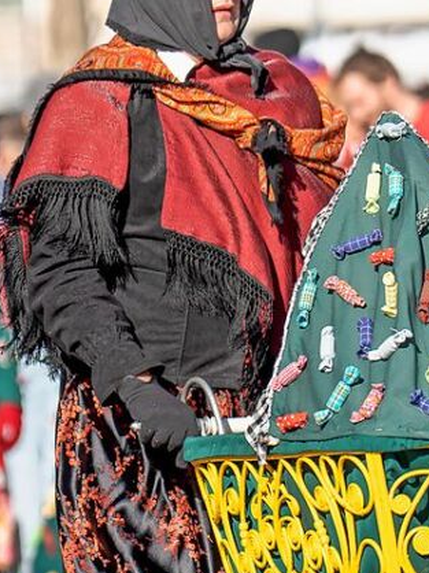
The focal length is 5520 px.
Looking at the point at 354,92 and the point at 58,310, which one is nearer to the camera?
the point at 58,310

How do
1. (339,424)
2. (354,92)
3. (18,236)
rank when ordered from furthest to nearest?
(354,92), (18,236), (339,424)

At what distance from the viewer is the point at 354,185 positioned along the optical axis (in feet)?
32.5

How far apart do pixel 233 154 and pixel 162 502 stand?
72 centimetres

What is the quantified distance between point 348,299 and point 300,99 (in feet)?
5.72

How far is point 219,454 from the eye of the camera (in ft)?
32.5

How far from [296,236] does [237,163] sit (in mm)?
245

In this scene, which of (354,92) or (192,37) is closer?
(192,37)

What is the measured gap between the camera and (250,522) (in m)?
9.81

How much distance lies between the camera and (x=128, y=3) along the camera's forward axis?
440 inches

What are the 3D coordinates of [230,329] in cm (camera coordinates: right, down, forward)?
(3, 9, 1095)

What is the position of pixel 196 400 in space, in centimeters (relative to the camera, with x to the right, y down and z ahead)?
(-4, 23, 1088)

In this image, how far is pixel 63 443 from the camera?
36.6 feet

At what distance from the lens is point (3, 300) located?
11.3m

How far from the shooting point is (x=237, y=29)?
1123 centimetres

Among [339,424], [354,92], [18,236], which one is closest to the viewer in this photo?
[339,424]

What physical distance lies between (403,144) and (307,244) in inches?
10.1

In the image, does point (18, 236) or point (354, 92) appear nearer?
point (18, 236)

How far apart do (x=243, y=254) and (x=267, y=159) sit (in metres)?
0.25

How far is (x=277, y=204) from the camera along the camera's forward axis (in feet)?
36.6

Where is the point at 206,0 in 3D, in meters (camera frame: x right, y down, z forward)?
(-0.02, -0.57, 11.01)

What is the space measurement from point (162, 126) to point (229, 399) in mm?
573

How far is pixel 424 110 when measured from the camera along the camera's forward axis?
22.9 metres
